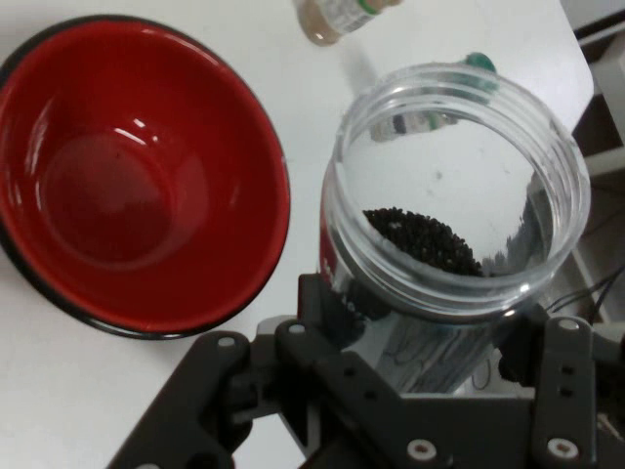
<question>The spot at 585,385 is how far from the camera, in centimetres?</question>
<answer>~11.5 cm</answer>
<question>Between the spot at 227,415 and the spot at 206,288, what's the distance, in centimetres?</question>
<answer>~18.2 cm</answer>
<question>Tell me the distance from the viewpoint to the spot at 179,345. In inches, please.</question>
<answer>~13.5 in</answer>
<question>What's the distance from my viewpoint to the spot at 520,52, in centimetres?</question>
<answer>~66.5 cm</answer>
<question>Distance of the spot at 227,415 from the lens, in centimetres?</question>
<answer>~13.2 cm</answer>
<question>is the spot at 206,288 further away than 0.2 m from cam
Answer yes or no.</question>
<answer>yes</answer>
